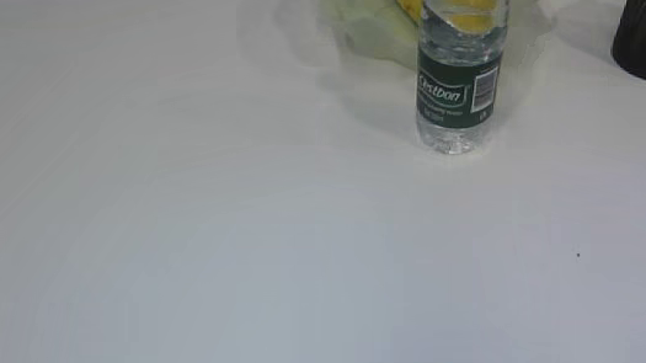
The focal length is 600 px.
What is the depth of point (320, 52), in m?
0.559
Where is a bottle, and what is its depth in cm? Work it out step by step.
Position in the image: (458, 74)
Edge pixels: (418, 66), (499, 72)
Apparent size = sqrt((499 - 418)^2 + (72 - 66)^2) = 81 px
Physical size: about 5.7 cm
Depth = focal length * physical size / apparent size = 600 * 5.7 / 81 = 42.2 cm
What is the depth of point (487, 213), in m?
0.442
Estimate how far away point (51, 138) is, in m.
0.490
